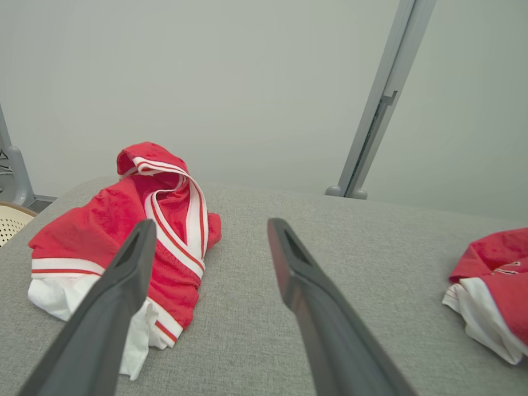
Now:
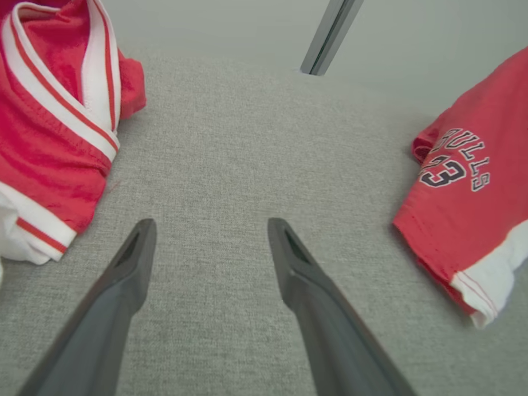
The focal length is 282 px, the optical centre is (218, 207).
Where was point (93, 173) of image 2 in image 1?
[191, 289]
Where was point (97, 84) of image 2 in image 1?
[194, 231]
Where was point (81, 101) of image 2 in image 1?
[185, 243]
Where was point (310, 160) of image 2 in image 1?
[343, 274]
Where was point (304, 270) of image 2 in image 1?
on the gripper
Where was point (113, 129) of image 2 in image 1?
[202, 258]
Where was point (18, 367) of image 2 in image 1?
out of view
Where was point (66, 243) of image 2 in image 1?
[177, 336]
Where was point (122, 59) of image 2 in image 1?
[209, 214]
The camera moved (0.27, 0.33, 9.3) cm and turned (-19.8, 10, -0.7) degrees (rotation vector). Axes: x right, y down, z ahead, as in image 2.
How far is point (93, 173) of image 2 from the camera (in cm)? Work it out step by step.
Match in image 1: (191, 289)
Lens distortion: small
With the camera's turn undone = (191, 289) rotated by (19.8, -10, 0.7) degrees = (141, 189)
Disparity in x = 141 - 93 = 48 px
Pixels from centre = 141 - 218 = -77 px
Depth = (focal length * move right - pixels from centre * move ahead) / disparity = (282 * 0.27 - (-77) * 9.3) / 48 = (76.14 - (-716.1)) / 48 = 792.24 / 48 = 16.5 cm
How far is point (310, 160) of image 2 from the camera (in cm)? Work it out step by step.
Match in image 1: (343, 274)
Lens distortion: small
With the camera's turn undone = (343, 274) rotated by (19.8, -10, 0.7) degrees = (285, 175)
Disparity in x = 285 - 310 = -25 px
Pixels from centre = 285 - 218 = 67 px
Depth = (focal length * move right - pixels from centre * move ahead) / disparity = (282 * 0.27 - 67 * 9.3) / (-25) = (76.14 - 623.1) / (-25) = -546.96 / (-25) = 21.9 cm
